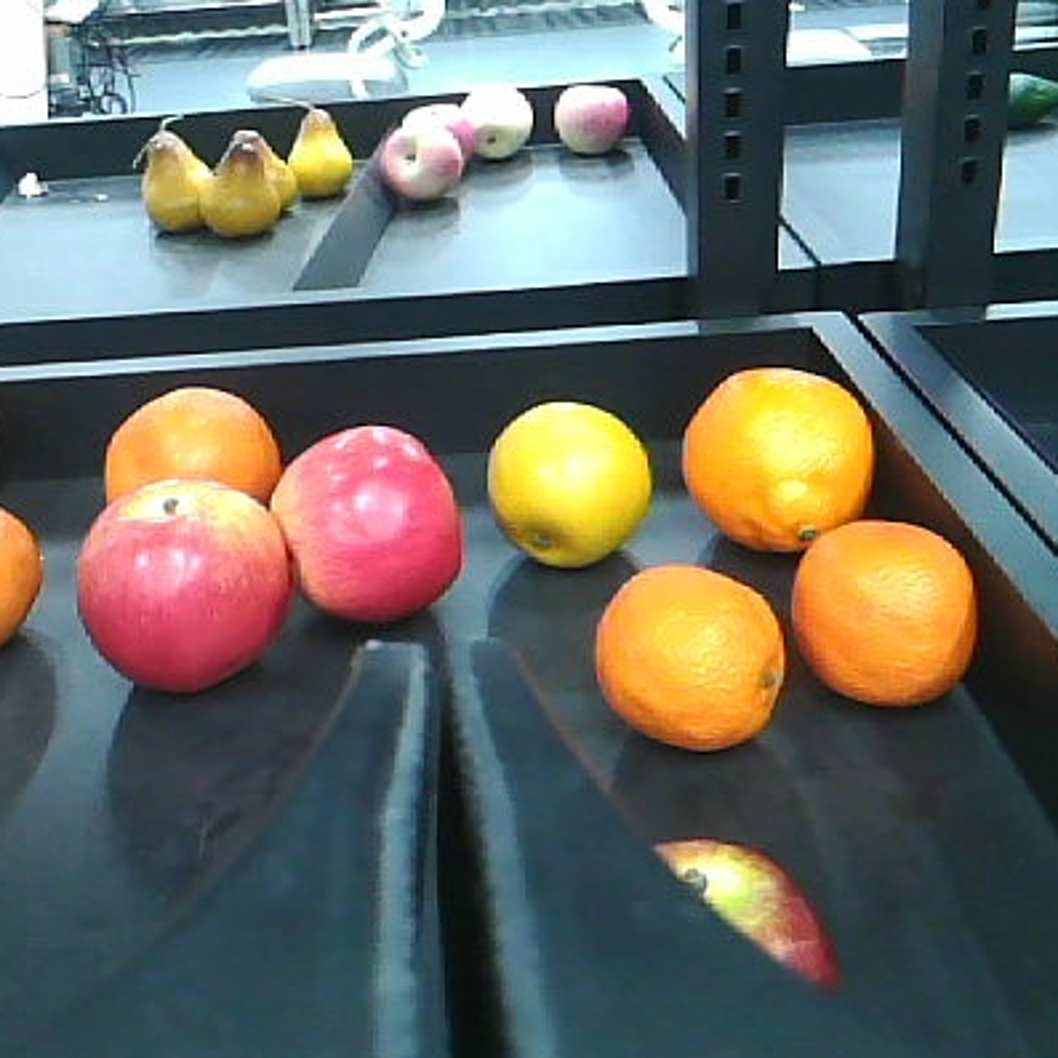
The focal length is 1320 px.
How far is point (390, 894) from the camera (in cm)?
7.7
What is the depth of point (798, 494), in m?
0.64
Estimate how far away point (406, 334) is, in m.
0.91
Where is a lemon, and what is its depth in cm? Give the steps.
Position in the image: (571, 467)
Edge pixels: (570, 403), (570, 566)
Apparent size = 566 − 403 = 163 px
Real size ≈ 8.2 cm
Depth = focal length × real size ÷ apparent size = 1320 × 8.2 ÷ 163 = 66.4 cm
